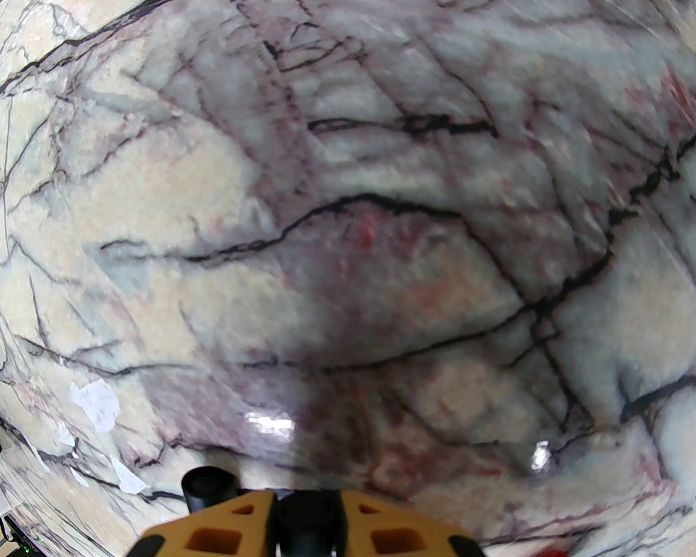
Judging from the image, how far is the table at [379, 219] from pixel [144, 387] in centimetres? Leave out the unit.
8.8
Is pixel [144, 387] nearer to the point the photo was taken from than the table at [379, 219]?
no
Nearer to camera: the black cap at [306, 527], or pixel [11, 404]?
black cap at [306, 527]
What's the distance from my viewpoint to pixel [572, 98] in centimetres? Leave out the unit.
5.9
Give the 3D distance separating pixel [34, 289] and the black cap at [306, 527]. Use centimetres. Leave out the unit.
13.9
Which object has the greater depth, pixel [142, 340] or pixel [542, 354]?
pixel [142, 340]
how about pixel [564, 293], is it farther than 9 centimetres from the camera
no
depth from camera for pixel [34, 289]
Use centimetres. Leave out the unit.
11.8
